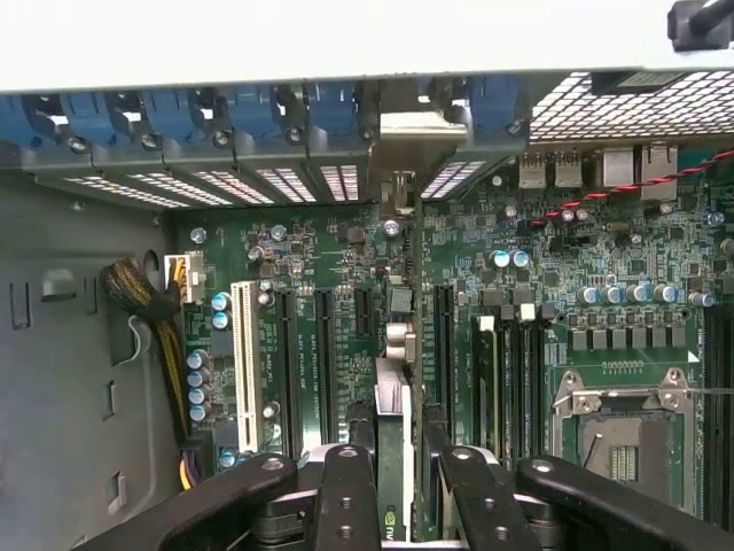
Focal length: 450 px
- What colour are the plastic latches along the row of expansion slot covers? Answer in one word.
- Blue
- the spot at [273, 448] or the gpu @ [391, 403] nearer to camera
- The gpu @ [391, 403]
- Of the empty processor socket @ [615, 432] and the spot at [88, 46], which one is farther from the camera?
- The empty processor socket @ [615, 432]
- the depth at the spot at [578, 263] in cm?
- 23.6 cm
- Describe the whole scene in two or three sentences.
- The view looks into an open computer case with a green motherboard full of slots, capacitors and connectors. A row of expansion slot covers with blue latches runs along the top, and a bundle of cables plugs in on the left. Black gripper fingers reach in from the bottom around an upright card near the middle, with a processor socket at the right.
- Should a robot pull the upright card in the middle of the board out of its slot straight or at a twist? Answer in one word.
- Straight
